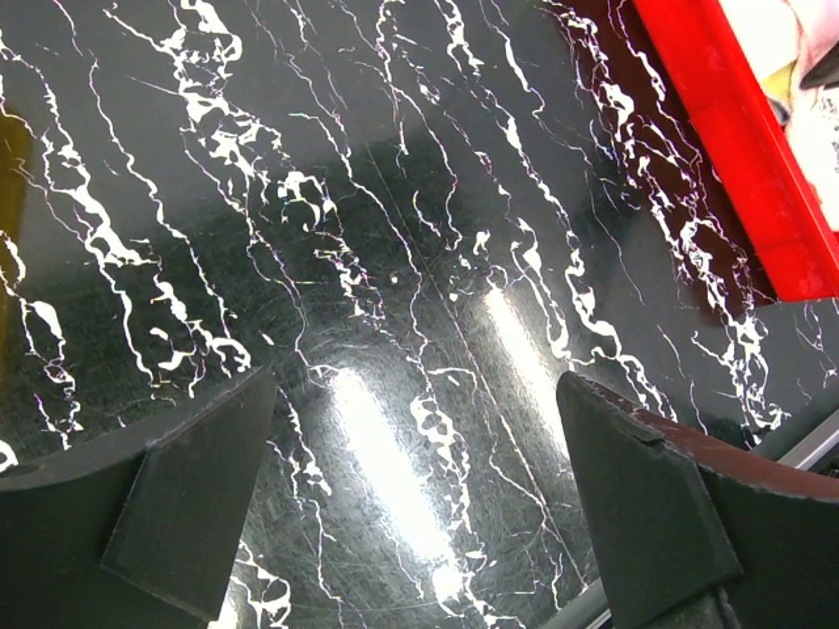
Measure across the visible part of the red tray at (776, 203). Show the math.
True span ≈ 7.1 cm
Opposite edges: (710, 161), (779, 126)
Apparent span = √((779 − 710)² + (161 − 126)²) = 77 px
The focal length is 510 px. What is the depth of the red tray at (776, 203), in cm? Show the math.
Distance from the camera = focal length × true span / apparent span = 510 × 7.1 / 77 = 47.0 cm
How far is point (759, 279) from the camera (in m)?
0.504
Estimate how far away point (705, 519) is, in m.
0.073
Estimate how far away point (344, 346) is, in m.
0.371
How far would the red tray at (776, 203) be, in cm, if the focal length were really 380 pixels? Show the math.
Distance from the camera = focal length × true span / apparent span = 380 × 7.1 / 77 = 35.0 cm
